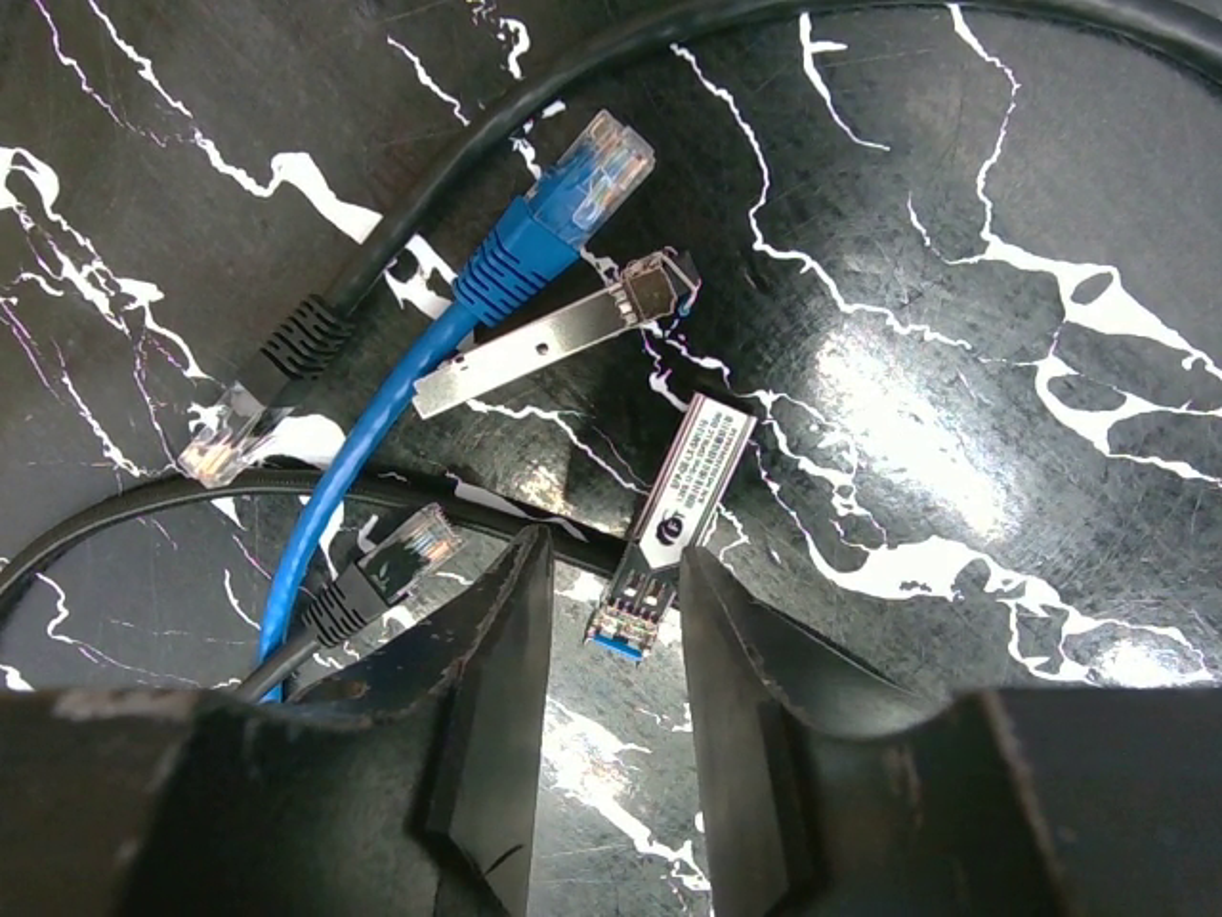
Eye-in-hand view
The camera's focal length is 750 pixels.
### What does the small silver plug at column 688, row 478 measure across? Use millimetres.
around 13 millimetres

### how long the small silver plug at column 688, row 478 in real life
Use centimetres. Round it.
around 6 centimetres

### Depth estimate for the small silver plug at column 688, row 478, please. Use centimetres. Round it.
around 15 centimetres

